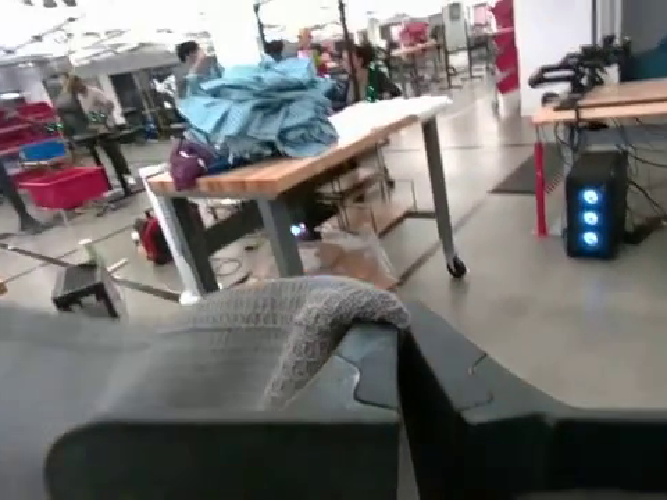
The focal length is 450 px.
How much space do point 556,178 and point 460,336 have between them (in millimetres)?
3844

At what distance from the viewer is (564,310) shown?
218.5cm

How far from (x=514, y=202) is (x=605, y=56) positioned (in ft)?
3.829

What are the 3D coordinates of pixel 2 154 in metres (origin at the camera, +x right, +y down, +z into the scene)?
(-3.618, -1.042, 5.031)

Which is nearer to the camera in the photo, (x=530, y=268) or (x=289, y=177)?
(x=289, y=177)

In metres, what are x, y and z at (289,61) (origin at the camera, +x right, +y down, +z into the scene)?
(-0.178, -0.776, 1.862)

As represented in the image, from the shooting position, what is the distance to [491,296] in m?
2.428

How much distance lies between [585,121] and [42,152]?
5305 millimetres

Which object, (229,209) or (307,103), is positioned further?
(229,209)

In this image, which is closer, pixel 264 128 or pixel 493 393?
pixel 493 393

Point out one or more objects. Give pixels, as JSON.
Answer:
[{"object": "towel", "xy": [256, 334]}]

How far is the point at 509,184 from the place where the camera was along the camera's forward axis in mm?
3892

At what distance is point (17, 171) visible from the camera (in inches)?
201.17

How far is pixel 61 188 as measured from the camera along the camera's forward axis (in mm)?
3594

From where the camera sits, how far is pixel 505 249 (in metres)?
2.880

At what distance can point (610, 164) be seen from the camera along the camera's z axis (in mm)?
2451

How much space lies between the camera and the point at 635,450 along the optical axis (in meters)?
0.034

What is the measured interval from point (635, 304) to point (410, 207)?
128.6 cm
